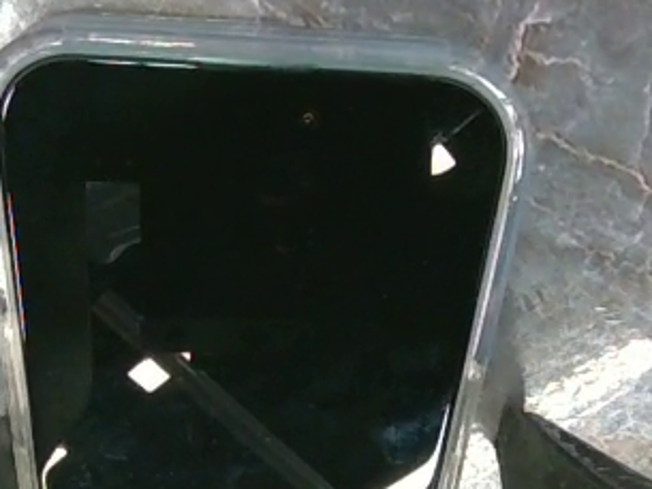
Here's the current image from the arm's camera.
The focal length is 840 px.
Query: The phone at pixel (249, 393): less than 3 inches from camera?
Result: no
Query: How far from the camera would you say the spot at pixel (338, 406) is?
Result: 5.5 inches
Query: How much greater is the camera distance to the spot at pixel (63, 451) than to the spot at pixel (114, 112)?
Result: 0.9 inches
